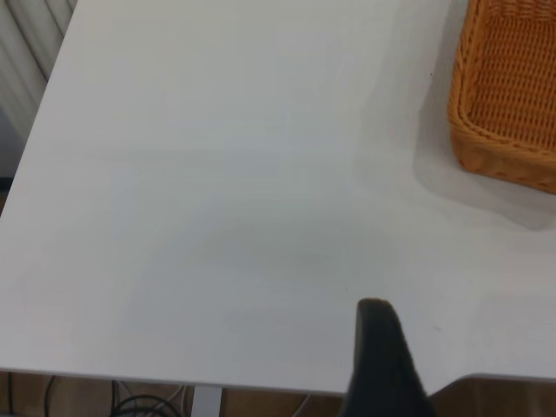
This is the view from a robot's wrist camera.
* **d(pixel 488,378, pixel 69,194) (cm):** 42.7
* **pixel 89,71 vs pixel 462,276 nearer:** pixel 462,276
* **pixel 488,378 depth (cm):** 45.9
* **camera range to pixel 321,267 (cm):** 49.9
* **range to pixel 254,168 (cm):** 54.9
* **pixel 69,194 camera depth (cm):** 53.5
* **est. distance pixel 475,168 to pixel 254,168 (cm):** 22.1
